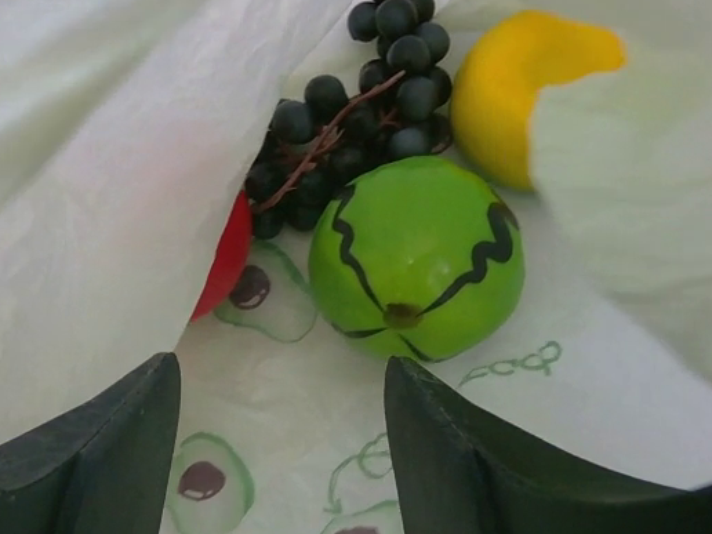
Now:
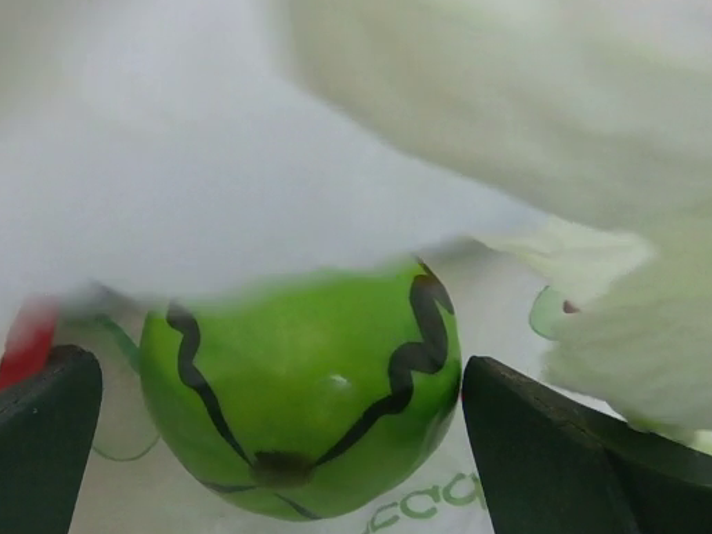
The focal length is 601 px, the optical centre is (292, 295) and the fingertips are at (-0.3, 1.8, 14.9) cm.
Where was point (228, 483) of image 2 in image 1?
[367, 328]
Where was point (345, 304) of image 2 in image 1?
[446, 217]
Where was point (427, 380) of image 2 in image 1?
[498, 265]
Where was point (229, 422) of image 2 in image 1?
[371, 284]
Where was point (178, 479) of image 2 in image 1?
[331, 343]
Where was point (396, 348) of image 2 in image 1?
[476, 243]
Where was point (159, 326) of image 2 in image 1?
[326, 231]
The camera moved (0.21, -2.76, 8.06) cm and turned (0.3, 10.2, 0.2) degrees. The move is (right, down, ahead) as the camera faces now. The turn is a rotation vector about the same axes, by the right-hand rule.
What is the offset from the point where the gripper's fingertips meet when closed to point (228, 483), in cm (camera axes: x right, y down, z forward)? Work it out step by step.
In image 1: (367, 328)
Lens distortion: small
Corrected for the turn = (367, 328) rotated by (-0.3, -10.2, -0.2) degrees = (260, 331)
Disparity in y = 331 - 483 = -152 px
Pixels from centre = 331 - 295 = 36 px
Depth = (focal length * move down - pixels from centre * move ahead) / disparity = (601 * (-2.76) - 36 * 8.06) / (-152) = (-1658.76 - 290.16) / (-152) = -1948.92 / (-152) = 12.8 cm
Right of the camera = (x - centre x) * depth / focal length = (228 - 292) * 12.8 / 601 = -1.4 cm
Down from the camera = (y - centre y) * depth / focal length = (483 - 295) * 12.8 / 601 = 4.0 cm
Offset = (right, down, depth) - fingertips = (-1.4, 4.0, 12.8) - (-0.3, 1.8, 14.9) = (-1.1, 2.2, -2.1) cm
Between the fingers? maybe
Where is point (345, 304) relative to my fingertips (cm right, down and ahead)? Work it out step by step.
In image 1: (446, 217)
Lens distortion: small
Corrected for the turn = (446, 217) rotated by (-0.3, -10.2, -0.2) degrees = (336, 222)
Disparity in y = 222 - 304 = -82 px
Pixels from centre = 222 - 295 = -73 px
Depth = (focal length * move down - pixels from centre * move ahead) / disparity = (601 * (-2.76) - (-73) * 8.06) / (-82) = (-1658.76 - (-588.38)) / (-82) = -1070.38 / (-82) = 13.1 cm
Right of the camera = (x - centre x) * depth / focal length = (345 - 292) * 13.1 / 601 = 1.2 cm
Down from the camera = (y - centre y) * depth / focal length = (304 - 295) * 13.1 / 601 = 0.2 cm
Offset = (right, down, depth) - fingertips = (1.2, 0.2, 13.1) - (-0.3, 1.8, 14.9) = (1.5, -1.6, -1.8) cm
Between the fingers? no
